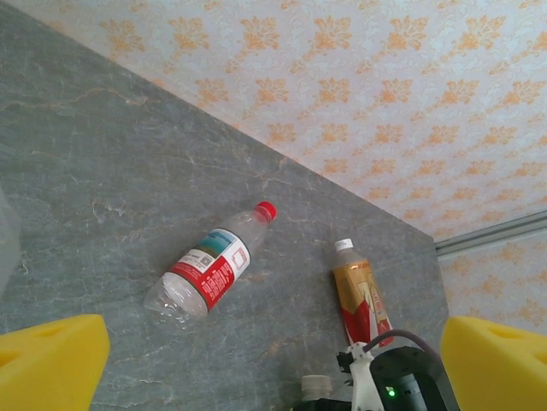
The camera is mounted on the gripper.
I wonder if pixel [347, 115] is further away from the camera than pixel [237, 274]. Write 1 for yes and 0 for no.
1

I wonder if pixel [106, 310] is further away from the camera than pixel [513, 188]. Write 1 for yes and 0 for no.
0

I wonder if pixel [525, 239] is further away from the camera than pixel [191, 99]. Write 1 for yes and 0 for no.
1

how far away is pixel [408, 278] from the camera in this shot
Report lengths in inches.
around 30.1 inches

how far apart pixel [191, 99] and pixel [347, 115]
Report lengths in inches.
around 10.0 inches

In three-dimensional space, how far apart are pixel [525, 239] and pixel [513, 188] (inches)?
around 7.1 inches

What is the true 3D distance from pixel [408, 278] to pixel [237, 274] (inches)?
around 20.0 inches

